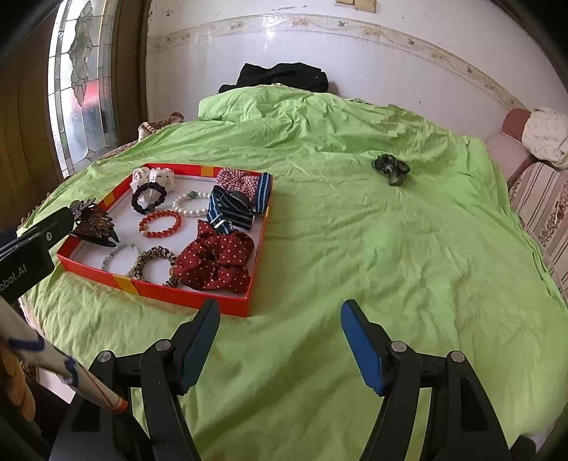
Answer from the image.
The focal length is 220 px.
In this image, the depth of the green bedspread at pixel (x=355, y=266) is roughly 10.3 in.
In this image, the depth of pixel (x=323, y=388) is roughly 5.7 in.
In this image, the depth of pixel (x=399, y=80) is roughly 23.8 in.
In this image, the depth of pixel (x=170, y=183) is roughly 12.7 in.
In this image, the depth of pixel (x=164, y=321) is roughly 6.5 in.
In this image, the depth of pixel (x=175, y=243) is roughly 9.7 in.
